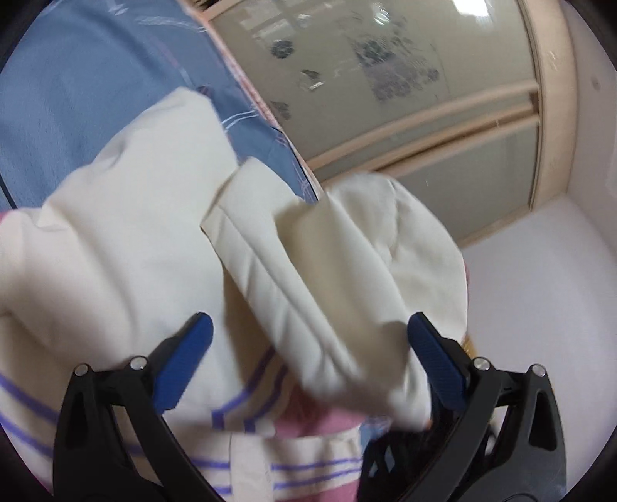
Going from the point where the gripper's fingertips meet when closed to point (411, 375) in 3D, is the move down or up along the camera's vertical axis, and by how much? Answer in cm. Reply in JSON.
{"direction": "down", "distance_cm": 2.9}

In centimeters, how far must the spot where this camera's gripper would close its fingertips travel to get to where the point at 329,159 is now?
93.2

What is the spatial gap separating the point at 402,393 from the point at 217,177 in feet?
0.557

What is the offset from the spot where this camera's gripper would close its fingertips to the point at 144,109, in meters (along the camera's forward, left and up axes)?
(0.021, 0.151, 0.160)

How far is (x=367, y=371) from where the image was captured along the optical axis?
3.95 inches

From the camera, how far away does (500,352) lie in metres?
0.903

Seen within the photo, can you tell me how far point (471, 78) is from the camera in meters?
0.669

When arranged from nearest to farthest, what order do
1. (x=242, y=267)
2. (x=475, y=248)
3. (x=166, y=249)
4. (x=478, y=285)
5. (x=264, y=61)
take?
1. (x=166, y=249)
2. (x=242, y=267)
3. (x=264, y=61)
4. (x=478, y=285)
5. (x=475, y=248)

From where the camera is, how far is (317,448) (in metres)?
0.208

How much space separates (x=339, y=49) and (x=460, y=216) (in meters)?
1.188

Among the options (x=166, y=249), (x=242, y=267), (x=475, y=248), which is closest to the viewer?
(x=166, y=249)

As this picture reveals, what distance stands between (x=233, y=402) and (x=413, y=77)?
1.077m

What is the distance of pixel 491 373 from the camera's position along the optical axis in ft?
0.180

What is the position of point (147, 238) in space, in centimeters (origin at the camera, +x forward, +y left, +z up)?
(9.1, 7.5, 0.3)

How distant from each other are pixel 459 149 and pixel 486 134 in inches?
7.79

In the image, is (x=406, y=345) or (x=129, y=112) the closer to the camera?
(x=406, y=345)

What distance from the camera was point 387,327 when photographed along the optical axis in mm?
109

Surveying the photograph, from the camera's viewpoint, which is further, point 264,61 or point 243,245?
point 264,61

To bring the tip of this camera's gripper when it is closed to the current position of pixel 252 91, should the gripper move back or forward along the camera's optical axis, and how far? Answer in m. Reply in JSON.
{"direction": "forward", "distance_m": 0.519}

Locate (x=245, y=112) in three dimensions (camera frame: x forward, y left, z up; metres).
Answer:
(0.442, 0.136, 0.287)

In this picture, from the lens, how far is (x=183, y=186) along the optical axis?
0.394ft

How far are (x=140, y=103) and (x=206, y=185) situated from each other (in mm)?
130

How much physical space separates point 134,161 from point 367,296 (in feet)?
0.462

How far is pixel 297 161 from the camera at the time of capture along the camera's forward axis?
78.4 cm

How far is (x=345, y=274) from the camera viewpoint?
12.2 centimetres

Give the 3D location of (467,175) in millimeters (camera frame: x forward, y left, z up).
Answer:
(1058, -875, 389)

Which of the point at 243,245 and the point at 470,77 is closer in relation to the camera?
the point at 243,245
